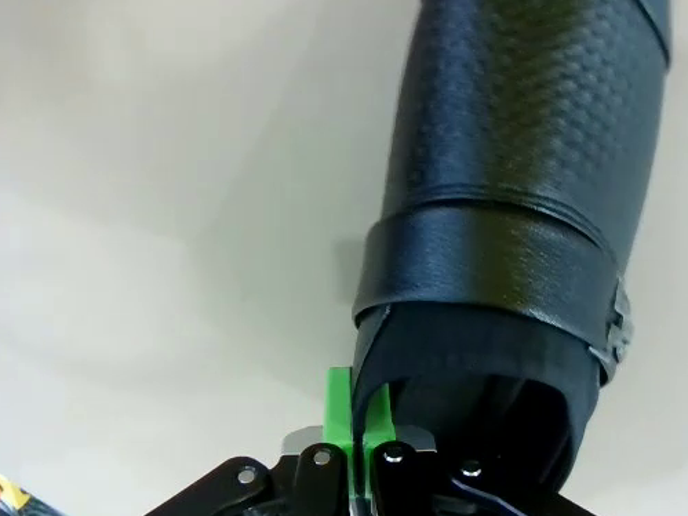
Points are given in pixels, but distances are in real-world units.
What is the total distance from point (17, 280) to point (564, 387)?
0.947 ft

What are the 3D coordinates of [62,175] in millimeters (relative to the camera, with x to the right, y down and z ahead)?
(-138, -40, 218)

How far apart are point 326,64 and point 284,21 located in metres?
0.023

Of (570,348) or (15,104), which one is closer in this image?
(570,348)

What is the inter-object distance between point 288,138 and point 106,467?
27.9 cm

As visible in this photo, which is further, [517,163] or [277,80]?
[277,80]

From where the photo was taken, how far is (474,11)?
0.117 m

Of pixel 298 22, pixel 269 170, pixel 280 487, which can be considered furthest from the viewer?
pixel 269 170

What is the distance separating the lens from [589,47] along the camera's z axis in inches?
4.30

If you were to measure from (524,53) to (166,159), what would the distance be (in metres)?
0.152

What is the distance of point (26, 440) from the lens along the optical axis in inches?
13.09

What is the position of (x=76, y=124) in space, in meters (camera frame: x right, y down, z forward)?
(-0.124, -0.062, 0.205)

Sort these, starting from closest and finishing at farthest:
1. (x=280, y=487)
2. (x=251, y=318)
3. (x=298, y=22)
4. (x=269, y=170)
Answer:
(x=280, y=487)
(x=298, y=22)
(x=269, y=170)
(x=251, y=318)

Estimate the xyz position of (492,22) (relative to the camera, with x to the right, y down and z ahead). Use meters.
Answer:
(0.038, -0.060, 0.114)

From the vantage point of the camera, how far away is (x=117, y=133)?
0.202m

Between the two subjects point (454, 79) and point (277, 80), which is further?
point (277, 80)

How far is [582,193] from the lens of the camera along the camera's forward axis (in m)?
0.112

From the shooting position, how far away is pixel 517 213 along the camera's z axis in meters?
0.109

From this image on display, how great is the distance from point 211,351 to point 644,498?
261mm

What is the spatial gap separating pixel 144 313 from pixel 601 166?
0.713 feet

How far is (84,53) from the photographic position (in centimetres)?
18.9

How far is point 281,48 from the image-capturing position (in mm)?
175

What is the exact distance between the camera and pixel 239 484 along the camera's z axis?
101mm
